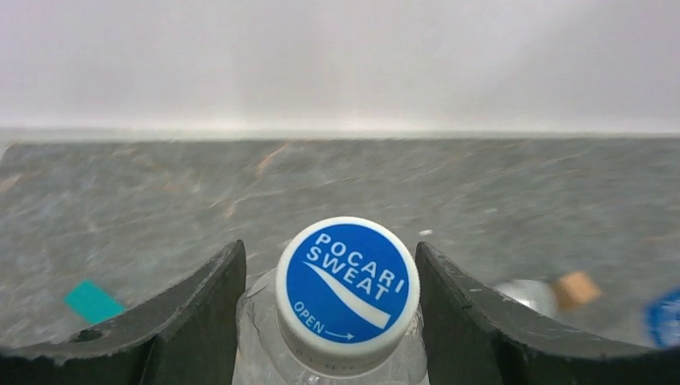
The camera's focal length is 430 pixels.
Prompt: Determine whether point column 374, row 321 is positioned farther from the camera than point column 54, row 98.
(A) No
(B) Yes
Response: (A)

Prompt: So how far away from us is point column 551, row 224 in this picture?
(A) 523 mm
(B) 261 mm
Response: (A)

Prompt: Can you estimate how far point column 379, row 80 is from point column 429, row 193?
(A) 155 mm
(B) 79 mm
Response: (A)

